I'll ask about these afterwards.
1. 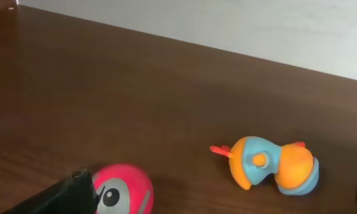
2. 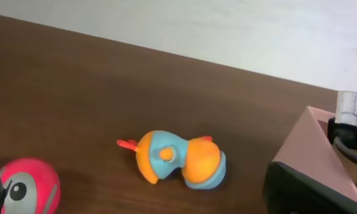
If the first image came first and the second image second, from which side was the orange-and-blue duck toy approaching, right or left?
right
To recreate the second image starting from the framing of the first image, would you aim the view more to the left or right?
right
